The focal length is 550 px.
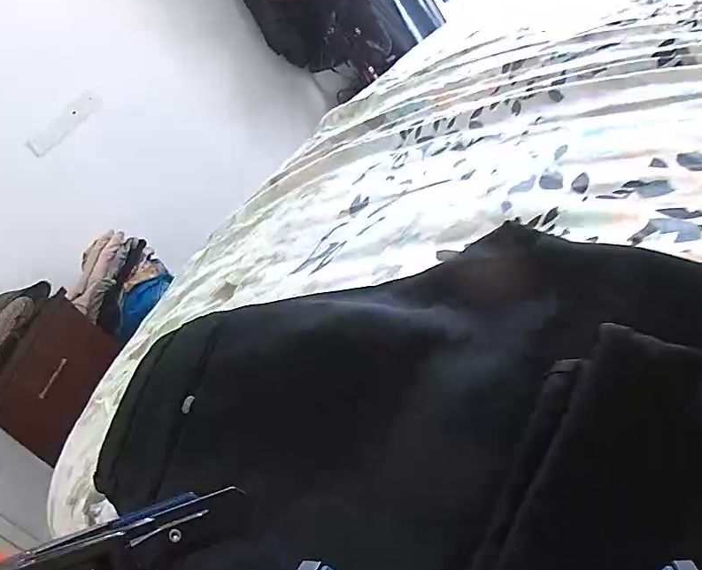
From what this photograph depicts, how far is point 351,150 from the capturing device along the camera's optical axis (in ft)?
2.500

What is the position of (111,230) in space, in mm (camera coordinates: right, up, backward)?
(-831, 228, -1764)

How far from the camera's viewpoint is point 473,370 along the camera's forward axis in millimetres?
236

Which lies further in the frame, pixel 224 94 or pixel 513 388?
pixel 224 94

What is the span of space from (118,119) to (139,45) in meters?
0.357

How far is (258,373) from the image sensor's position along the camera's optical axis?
1.023 ft

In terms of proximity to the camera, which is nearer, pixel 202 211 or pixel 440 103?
pixel 440 103

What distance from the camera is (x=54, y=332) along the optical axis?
4.618ft

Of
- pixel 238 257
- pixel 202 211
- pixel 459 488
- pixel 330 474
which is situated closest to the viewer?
pixel 459 488

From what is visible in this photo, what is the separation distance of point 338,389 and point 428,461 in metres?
0.071

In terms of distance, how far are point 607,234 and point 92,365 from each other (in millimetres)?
1505

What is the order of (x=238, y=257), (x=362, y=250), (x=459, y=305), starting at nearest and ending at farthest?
(x=459, y=305), (x=362, y=250), (x=238, y=257)

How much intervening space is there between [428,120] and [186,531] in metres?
0.591

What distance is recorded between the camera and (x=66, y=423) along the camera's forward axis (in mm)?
1384

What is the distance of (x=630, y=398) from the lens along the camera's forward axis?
0.156m

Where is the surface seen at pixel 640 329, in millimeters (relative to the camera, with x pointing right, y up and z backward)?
(116, -15, -198)

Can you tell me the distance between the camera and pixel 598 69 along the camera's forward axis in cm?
52.6

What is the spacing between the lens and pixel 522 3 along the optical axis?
1128 millimetres

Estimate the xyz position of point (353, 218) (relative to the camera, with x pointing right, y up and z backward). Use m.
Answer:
(0.001, 0.067, -0.546)

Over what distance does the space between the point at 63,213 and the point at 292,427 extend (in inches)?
75.74

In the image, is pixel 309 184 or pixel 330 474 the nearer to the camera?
pixel 330 474

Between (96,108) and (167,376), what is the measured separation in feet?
6.491

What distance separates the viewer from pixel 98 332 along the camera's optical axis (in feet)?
4.893
